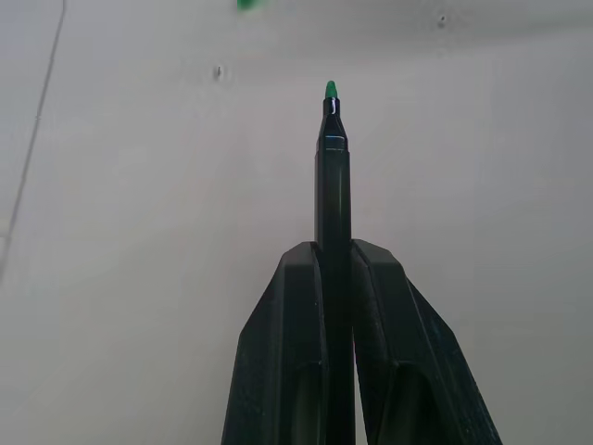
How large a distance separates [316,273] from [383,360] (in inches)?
0.86

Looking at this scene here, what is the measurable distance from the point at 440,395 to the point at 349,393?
0.092ft

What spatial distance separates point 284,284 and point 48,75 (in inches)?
10.93

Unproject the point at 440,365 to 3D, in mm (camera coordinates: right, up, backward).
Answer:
(24, -23, -60)

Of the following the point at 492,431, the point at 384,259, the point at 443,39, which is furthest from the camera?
the point at 443,39

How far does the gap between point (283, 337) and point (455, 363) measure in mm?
29

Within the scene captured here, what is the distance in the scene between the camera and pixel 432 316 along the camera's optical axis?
0.07m

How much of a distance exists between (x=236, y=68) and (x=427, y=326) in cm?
19.6

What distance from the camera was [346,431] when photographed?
78 mm

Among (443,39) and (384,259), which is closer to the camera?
(384,259)

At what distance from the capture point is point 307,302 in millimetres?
67

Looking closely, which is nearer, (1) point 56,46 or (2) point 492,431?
(2) point 492,431

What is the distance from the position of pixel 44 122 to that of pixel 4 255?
0.297 ft

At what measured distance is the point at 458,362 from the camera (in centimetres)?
6.1

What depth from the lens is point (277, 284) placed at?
2.90 inches

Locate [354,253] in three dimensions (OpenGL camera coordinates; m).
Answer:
(0.014, -0.007, -0.088)

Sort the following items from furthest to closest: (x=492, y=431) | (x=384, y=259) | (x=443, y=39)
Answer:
(x=443, y=39), (x=384, y=259), (x=492, y=431)

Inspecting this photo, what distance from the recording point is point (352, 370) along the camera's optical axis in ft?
0.27

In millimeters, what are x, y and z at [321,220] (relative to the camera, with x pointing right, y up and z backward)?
(6, 1, -94)

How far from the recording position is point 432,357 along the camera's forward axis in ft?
0.20

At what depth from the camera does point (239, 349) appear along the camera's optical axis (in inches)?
2.52

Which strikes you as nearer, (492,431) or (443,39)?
(492,431)

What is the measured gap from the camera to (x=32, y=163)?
227 mm
